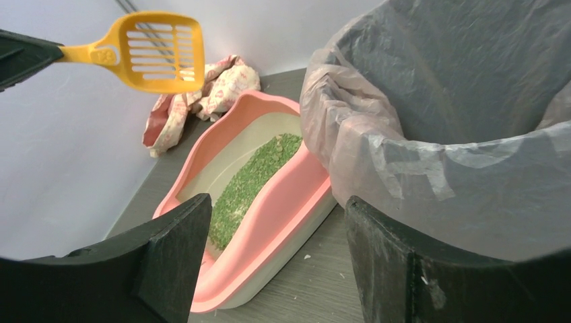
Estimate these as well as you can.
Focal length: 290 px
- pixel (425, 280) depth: 2.6 inches.
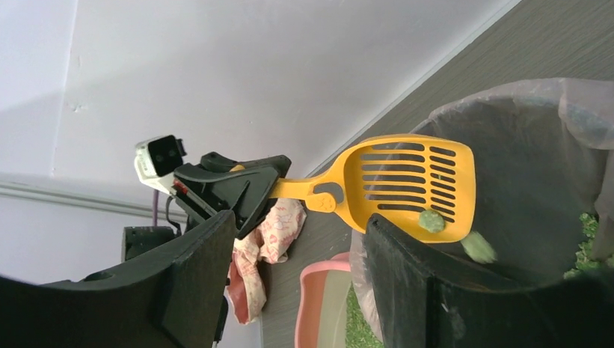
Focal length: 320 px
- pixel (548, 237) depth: 13.6 inches.
